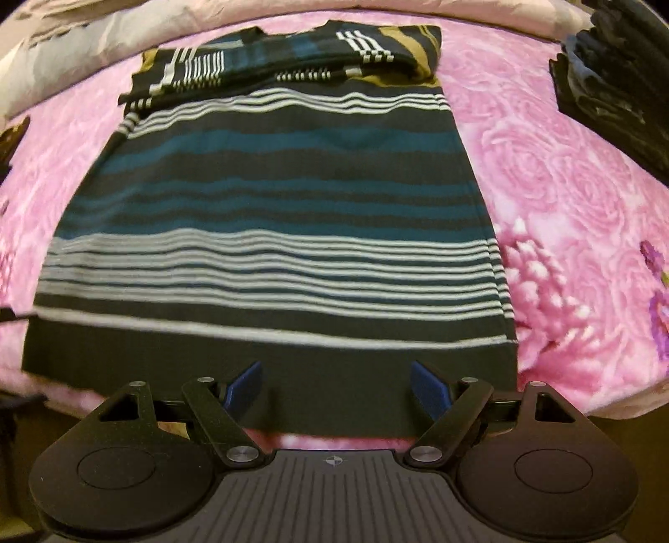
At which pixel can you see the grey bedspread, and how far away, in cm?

I can't find the grey bedspread in this picture.

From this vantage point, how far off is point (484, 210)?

About 21.5 centimetres.

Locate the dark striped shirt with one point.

(267, 217)

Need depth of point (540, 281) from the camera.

19.2 centimetres from the camera.

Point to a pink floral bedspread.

(576, 217)

